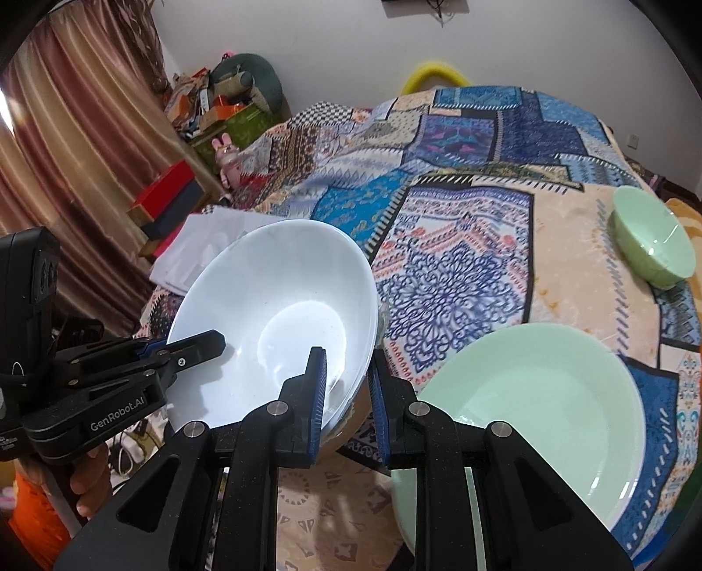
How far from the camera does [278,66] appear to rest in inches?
46.32

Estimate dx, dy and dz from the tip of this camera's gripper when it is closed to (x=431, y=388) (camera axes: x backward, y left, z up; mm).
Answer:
(-35, -57, -27)

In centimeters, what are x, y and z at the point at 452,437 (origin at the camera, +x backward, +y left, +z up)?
(-6.4, -3.0, -4.0)

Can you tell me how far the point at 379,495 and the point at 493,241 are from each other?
0.25m

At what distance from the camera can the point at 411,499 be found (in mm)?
130

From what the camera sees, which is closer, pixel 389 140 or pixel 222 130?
pixel 389 140

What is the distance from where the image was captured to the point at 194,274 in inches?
25.40

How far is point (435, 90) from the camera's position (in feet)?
2.02

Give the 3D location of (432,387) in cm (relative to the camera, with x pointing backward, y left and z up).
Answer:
(-16.5, -5.9, -6.3)

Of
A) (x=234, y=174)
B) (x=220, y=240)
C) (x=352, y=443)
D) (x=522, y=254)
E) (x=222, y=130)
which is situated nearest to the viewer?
(x=352, y=443)

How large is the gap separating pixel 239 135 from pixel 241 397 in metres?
1.50

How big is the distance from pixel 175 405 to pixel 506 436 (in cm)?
16.7

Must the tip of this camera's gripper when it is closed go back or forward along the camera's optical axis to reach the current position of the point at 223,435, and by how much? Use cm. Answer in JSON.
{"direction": "back", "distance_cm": 6.0}

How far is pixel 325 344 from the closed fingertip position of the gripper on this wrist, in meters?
0.03

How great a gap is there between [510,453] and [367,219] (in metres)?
0.32

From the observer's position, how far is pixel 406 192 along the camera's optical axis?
1.147 feet

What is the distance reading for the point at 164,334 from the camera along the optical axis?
0.55 meters

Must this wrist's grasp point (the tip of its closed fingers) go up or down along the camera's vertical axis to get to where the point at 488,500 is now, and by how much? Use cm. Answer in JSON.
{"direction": "down", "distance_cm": 2.1}

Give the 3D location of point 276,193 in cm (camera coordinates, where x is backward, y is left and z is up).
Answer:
(-74.7, 19.7, 28.9)

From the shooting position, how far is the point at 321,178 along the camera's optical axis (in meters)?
0.56

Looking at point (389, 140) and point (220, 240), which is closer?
point (389, 140)

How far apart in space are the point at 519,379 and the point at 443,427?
13.3cm

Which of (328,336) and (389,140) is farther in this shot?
(389,140)

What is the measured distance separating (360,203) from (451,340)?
0.24 metres

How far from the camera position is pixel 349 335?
5.97 inches

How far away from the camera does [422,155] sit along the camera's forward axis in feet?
1.60

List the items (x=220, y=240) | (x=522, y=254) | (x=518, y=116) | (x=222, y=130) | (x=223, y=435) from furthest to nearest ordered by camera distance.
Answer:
(x=222, y=130)
(x=220, y=240)
(x=518, y=116)
(x=522, y=254)
(x=223, y=435)
